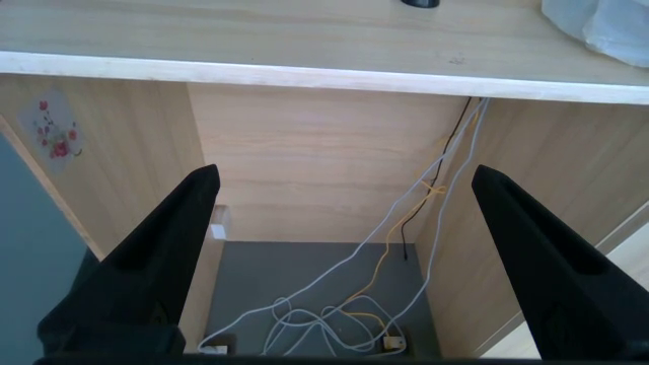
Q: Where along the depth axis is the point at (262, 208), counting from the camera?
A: 1083 mm
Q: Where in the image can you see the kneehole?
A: (325, 152)
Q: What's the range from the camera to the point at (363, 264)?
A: 1186 mm
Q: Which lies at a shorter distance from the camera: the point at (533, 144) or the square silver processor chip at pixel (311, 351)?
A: not in frame
